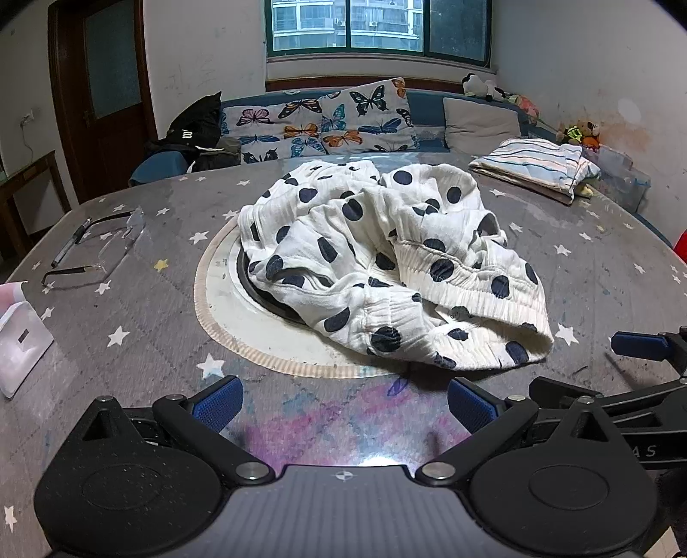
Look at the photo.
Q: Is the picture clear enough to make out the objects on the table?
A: Yes, the image is reasonably sharp and the objects on the table are easy to make out.
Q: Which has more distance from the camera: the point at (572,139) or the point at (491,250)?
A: the point at (572,139)
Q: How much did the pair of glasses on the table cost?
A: The photo can't show what the glasses cost, so I can't tell.
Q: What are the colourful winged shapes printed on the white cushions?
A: Butterflies.
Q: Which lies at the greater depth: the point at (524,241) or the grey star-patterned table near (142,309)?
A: the point at (524,241)
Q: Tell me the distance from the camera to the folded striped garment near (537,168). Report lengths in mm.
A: 446 millimetres
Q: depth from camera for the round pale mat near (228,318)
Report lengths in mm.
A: 241 millimetres
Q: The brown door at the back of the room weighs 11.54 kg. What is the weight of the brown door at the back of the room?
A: The brown door weighs 11.54 kg.
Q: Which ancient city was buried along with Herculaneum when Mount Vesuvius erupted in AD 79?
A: Pompeii.
